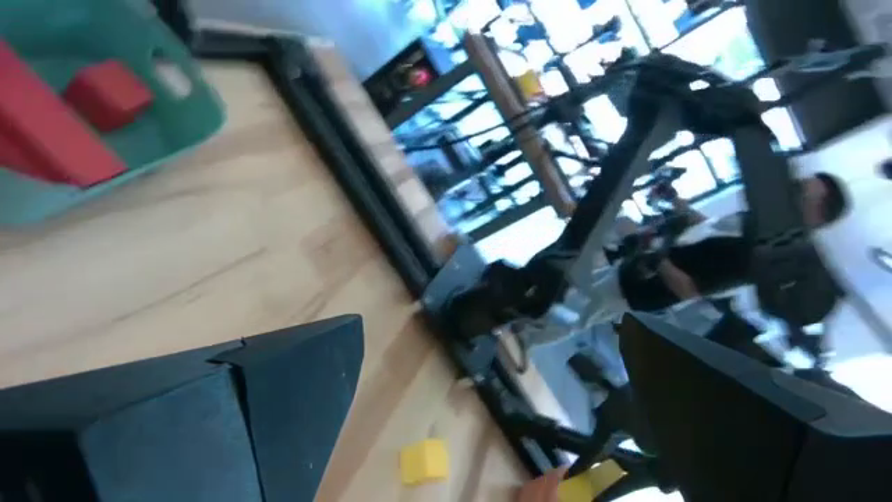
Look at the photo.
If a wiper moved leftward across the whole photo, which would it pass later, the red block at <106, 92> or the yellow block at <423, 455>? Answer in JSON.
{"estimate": "the red block"}
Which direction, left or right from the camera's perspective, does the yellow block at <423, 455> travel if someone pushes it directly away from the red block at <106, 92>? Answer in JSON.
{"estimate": "right"}
